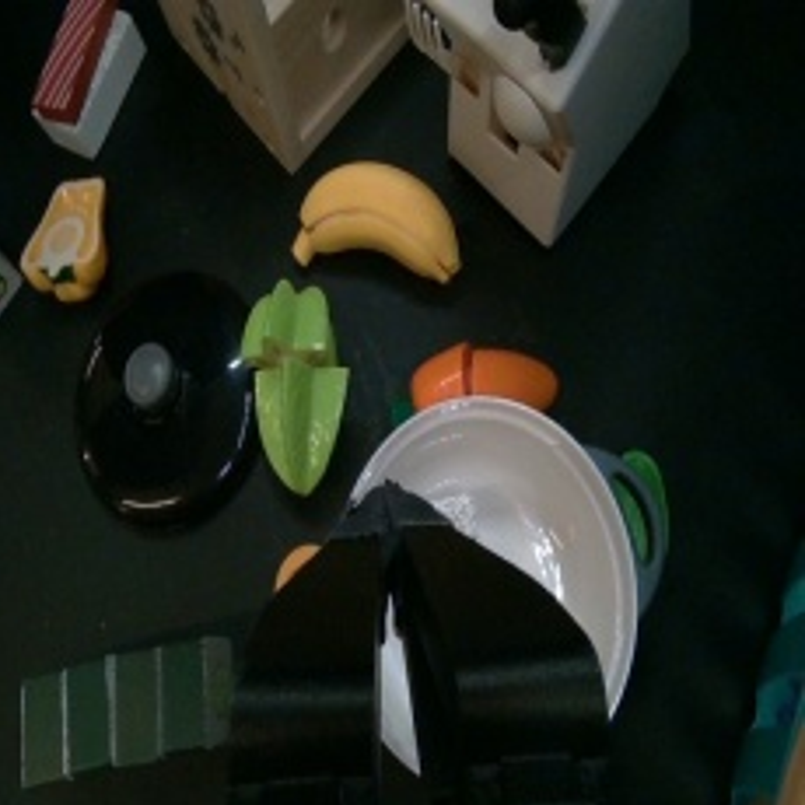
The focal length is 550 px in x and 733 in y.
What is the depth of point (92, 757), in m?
0.24
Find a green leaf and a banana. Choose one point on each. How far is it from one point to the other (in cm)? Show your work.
Green leaf: at (295, 379), depth ~ 26.0 cm
Banana: at (376, 218), depth ~ 29.6 cm
Offset in the image plane ~ 7.9 cm
Depth offset = 29.6 - 26.0 = 3.6 cm
Straight-line distance = sqrt(offset in the image plane**2 + depth offset**2) = sqrt(7.9**2 + 3.6**2) = 8.7 cm
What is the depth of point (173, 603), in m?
0.29
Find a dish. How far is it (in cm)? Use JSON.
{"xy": [523, 526], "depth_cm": 24.8}
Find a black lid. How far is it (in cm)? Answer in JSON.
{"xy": [159, 393], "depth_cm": 28.1}
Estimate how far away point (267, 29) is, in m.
0.27
